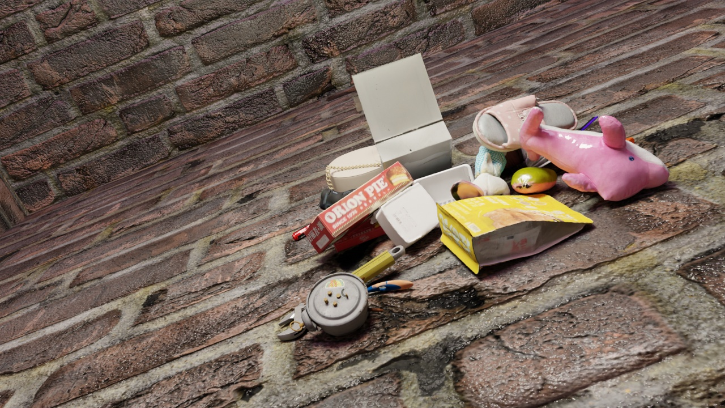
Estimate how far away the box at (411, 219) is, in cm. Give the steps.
Opposite edges: (385, 233), (433, 198)
Physical size ~ 12.1 cm
Size in pixels = sqrt((433 - 385)**2 + (233 - 198)**2) = 59 px
Focal length ~ 520 px
Distance from the camera = focal length * physical size / size in pixels = 520 * 12.1 / 59 = 106.6 cm
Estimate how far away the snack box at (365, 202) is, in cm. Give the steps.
Opposite edges: (309, 242), (404, 167)
Physical size ~ 25.8 cm
Size in pixels = sqrt((404 - 309)**2 + (242 - 167)**2) = 121 px
Distance from the camera = focal length * physical size / size in pixels = 520 * 25.8 / 121 = 110.9 cm
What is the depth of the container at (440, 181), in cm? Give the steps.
Opposite edges: (418, 183), (470, 166)
Physical size ~ 12.0 cm
Size in pixels = sqrt((470 - 418)**2 + (183 - 166)**2) = 55 px
Distance from the camera = focal length * physical size / size in pixels = 520 * 12.0 / 55 = 113.5 cm
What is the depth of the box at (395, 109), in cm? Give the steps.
Opposite edges: (385, 64), (423, 177)
Physical size ~ 27.1 cm
Size in pixels = sqrt((423 - 385)**2 + (177 - 64)**2) = 119 px
Distance from the camera = focal length * physical size / size in pixels = 520 * 27.1 / 119 = 118.4 cm
